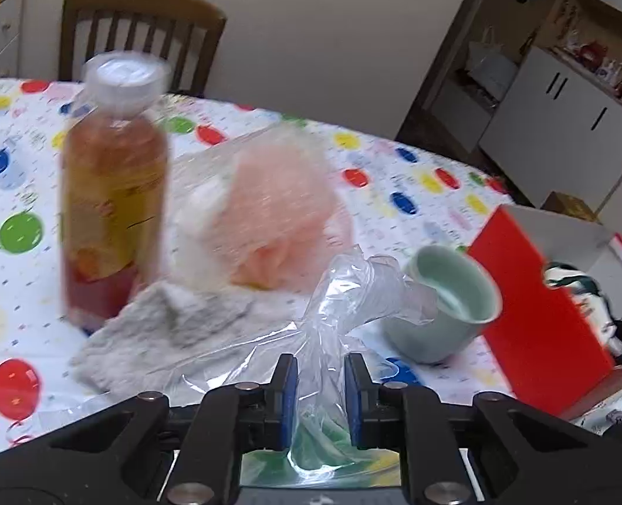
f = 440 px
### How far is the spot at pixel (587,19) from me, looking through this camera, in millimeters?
2017mm

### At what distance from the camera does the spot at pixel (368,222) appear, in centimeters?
48.7cm

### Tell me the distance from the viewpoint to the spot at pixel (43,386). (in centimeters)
23.2cm

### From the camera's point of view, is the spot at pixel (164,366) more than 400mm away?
nope

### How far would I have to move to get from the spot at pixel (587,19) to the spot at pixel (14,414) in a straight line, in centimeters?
301.5cm

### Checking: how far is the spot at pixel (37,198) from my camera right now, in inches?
13.4in

